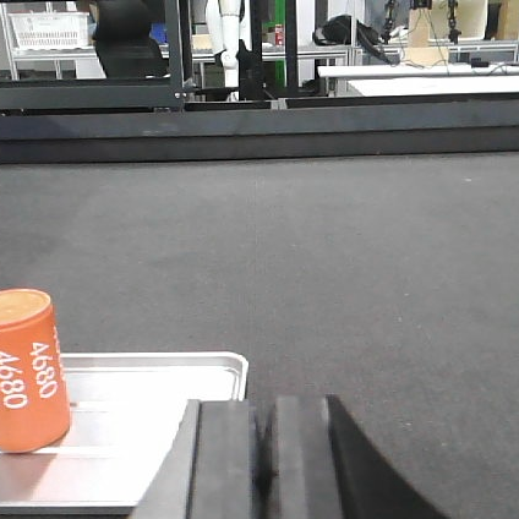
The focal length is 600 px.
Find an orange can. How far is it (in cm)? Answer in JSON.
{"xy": [9, 329], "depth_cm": 31.2}
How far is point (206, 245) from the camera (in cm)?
64.1
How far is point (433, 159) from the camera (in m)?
0.940
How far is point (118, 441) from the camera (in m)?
0.345
